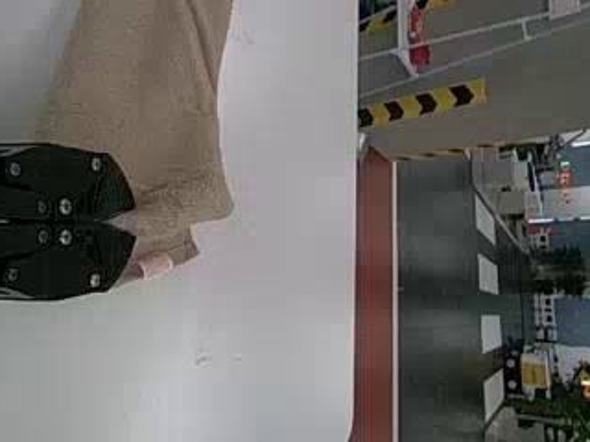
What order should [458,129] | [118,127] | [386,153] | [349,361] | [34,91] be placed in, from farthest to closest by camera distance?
1. [386,153]
2. [458,129]
3. [349,361]
4. [118,127]
5. [34,91]

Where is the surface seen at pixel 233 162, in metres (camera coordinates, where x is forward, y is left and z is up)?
(0.418, 0.066, 0.061)

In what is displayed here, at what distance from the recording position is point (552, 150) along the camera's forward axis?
10.451 metres

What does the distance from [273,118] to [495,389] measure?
24.836ft

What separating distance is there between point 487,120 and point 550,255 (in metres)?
12.840

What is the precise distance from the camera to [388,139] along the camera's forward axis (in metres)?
2.776

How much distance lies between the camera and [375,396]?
2676 millimetres

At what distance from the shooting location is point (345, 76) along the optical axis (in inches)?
26.59

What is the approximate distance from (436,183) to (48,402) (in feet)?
15.063

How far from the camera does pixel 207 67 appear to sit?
37.8 centimetres

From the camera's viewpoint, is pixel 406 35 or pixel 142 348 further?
pixel 406 35

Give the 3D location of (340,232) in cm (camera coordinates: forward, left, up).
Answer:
(61.0, -6.7, -1.8)

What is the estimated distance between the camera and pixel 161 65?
1.101 feet

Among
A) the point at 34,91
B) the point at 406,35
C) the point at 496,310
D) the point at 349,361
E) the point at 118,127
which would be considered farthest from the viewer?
the point at 496,310

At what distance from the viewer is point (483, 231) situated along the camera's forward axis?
22.998ft

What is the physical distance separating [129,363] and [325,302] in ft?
1.010

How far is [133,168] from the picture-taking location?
0.309 metres

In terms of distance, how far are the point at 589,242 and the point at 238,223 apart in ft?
49.887

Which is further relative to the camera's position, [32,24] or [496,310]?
[496,310]

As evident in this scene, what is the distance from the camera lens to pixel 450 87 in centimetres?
225.8

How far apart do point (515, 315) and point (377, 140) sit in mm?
8659

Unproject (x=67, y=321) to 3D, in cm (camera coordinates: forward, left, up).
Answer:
(26.3, 15.6, -6.9)

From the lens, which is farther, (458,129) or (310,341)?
(458,129)
